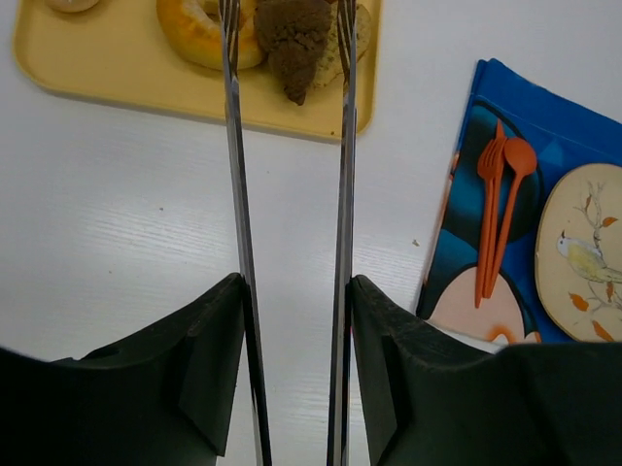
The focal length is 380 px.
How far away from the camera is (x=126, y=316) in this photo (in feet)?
1.03

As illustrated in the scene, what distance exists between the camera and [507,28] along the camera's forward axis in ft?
1.38

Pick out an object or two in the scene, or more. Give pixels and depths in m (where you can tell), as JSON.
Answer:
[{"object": "yellow tray", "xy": [106, 78], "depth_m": 0.323}, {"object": "ring-shaped roll", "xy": [199, 39]}]

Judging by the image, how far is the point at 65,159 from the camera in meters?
0.31

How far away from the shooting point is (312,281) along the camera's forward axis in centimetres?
35.0

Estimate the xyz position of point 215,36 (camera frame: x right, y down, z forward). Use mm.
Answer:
(-80, -165, 307)

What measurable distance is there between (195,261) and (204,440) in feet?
0.82

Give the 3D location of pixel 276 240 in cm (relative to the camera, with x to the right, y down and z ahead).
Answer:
(-3.4, 0.2, 34.6)

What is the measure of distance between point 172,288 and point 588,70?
514 millimetres

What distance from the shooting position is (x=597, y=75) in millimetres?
440

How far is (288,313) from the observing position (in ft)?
1.12

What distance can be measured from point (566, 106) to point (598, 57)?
8.5 centimetres

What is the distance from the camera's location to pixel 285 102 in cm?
35.5

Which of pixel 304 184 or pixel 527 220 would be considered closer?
pixel 304 184

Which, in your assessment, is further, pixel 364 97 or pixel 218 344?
pixel 364 97

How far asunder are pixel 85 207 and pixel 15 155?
0.220 feet

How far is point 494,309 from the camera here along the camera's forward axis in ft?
1.26
